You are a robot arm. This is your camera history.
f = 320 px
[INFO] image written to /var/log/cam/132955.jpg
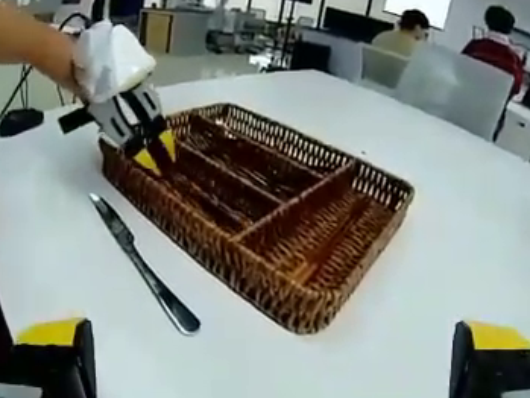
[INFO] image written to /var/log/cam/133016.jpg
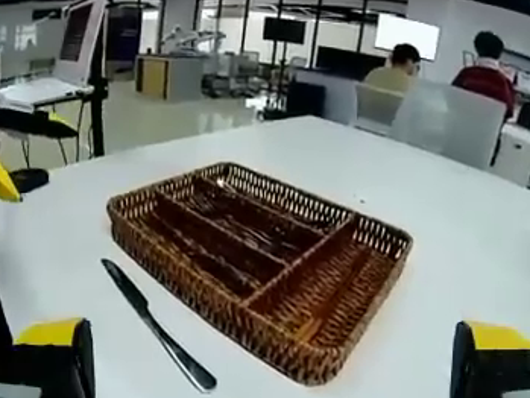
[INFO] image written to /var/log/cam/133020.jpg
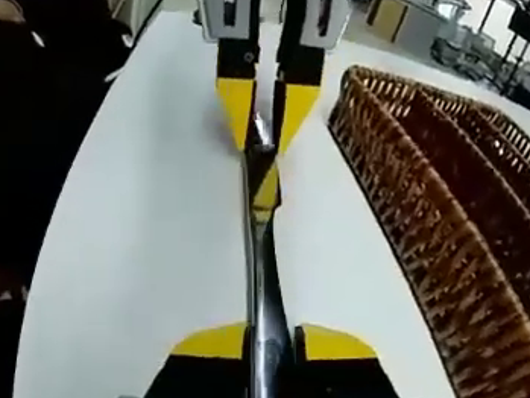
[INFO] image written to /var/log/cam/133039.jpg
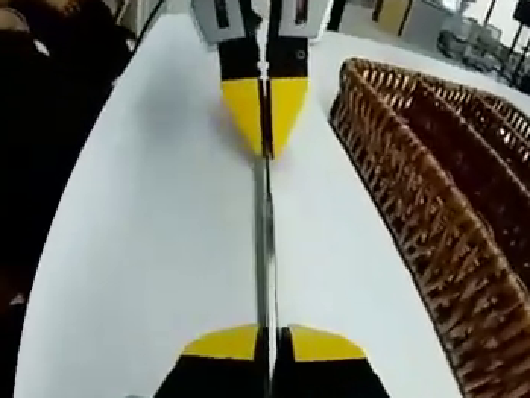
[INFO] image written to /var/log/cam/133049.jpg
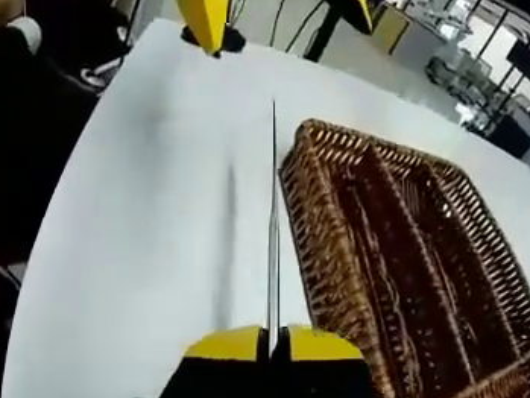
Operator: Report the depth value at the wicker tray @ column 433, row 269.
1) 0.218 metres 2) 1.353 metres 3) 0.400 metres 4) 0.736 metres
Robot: 1
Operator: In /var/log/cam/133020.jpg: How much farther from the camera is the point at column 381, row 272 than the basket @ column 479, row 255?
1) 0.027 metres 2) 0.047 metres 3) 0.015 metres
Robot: 2
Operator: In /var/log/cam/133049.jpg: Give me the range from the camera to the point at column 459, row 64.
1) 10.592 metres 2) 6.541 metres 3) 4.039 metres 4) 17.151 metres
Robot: 3
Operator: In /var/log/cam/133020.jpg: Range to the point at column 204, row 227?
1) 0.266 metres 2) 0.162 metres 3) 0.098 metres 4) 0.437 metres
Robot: 2
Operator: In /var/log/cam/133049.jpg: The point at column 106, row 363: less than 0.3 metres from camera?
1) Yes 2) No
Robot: 1
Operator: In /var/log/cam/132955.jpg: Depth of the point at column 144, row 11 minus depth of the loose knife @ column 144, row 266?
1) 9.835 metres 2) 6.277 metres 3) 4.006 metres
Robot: 3
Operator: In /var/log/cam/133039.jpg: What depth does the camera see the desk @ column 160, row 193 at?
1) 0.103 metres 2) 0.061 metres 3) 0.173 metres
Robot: 3
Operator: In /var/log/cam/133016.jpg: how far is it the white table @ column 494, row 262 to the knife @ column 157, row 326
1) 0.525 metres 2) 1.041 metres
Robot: 1
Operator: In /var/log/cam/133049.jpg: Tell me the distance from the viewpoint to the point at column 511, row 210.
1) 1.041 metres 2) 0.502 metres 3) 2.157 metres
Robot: 2
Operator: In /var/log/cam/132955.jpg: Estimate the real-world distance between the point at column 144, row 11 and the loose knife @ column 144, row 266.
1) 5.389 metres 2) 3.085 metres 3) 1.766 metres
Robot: 1
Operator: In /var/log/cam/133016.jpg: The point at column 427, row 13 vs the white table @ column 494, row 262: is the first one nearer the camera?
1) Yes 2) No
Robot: 2
